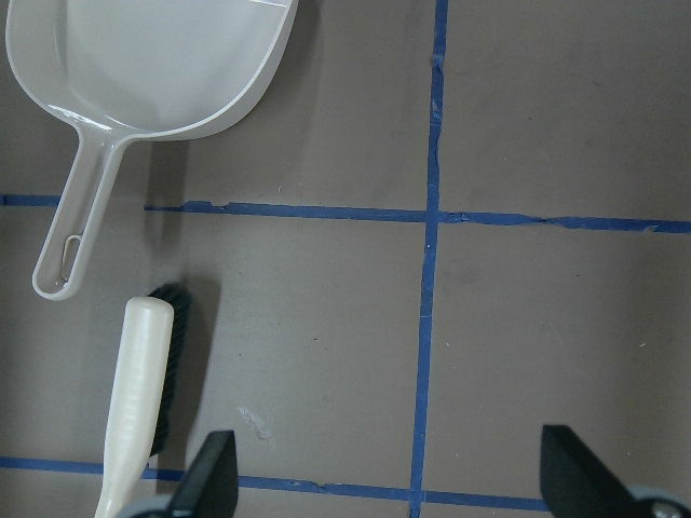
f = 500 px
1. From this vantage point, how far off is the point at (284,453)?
In camera coordinates, the point at (284,453) has a depth of 43.6 centimetres.
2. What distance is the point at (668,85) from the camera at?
The camera's distance to the point at (668,85) comes out to 40.5 centimetres.
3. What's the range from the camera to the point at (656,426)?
Looking through the camera, the point at (656,426) is about 41.3 centimetres away.
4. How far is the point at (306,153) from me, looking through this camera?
The camera's distance to the point at (306,153) comes out to 42.8 centimetres.
